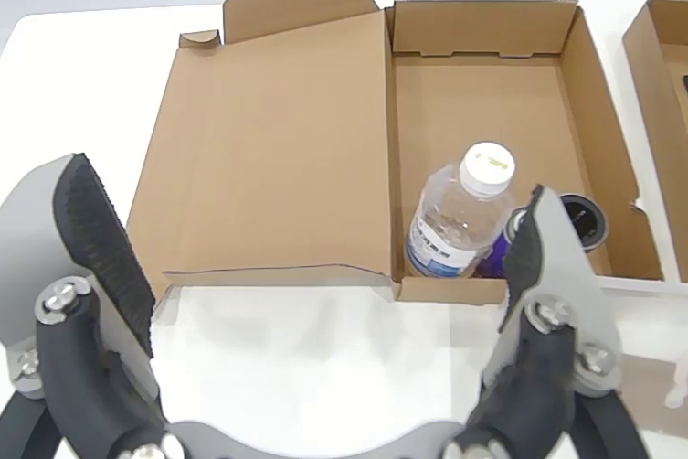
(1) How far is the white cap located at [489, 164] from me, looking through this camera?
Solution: About 26.3 cm.
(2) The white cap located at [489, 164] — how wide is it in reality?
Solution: About 3.0 cm.
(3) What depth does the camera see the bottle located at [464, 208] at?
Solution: About 28.8 cm.
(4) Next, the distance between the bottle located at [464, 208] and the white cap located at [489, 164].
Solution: About 3.8 cm.
